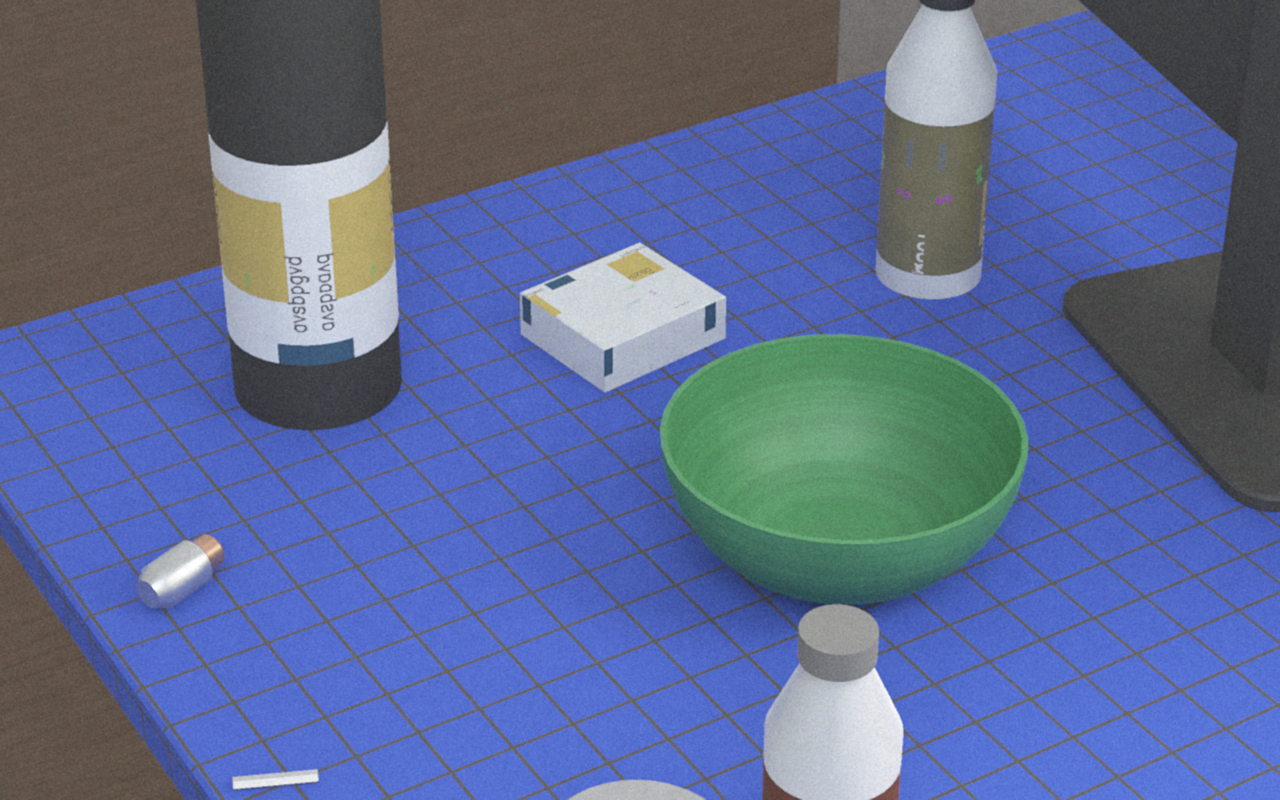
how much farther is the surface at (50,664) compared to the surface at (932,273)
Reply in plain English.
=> Along the depth axis, the surface at (50,664) lies beyond the surface at (932,273) by 3.8ft.
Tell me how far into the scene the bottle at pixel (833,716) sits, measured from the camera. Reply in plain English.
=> Measured from the camera, the bottle at pixel (833,716) is 3.4ft away.
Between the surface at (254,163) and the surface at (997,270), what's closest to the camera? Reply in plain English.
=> Checking the surface at (254,163) against the surface at (997,270), the one with less depth is the surface at (254,163).
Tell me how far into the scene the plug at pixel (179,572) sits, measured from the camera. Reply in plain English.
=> The plug at pixel (179,572) sits 4.2ft from the camera.
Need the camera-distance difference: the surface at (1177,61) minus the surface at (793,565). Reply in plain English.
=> In this image, the surface at (1177,61) is behind the surface at (793,565) by roughly 0.8ft.
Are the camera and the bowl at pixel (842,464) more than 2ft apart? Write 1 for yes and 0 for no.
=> 1
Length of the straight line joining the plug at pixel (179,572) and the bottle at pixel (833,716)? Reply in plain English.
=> The vector from the plug at pixel (179,572) to the bottle at pixel (833,716) has a length of 1.3ft.
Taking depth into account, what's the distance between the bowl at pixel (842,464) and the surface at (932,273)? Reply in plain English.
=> The direct distance between the bowl at pixel (842,464) and the surface at (932,273) works out to 0.6ft.
